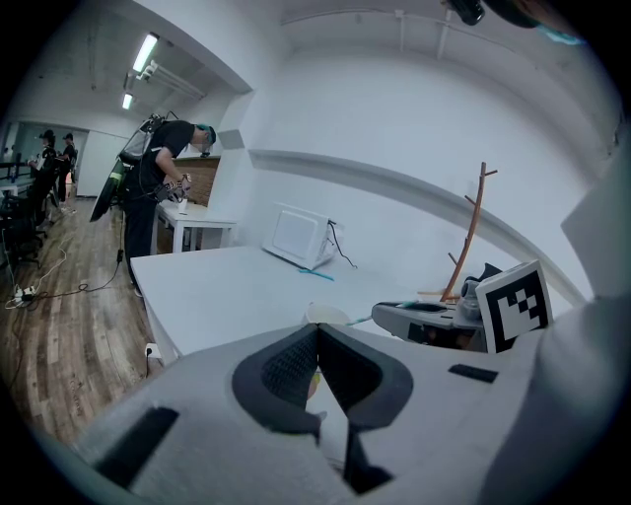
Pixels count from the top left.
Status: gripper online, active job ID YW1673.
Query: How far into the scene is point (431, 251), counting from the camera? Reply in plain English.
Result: Approximately 95.3 centimeters.
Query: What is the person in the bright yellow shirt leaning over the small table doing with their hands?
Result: The person leaning over the small table is wearing a black shirt, not a yellow one, and is handling something above the tabletop.
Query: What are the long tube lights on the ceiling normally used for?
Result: Lighting the room
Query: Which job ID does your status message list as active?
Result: The active job ID is YW1673.
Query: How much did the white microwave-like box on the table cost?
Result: Can't tell from the photo
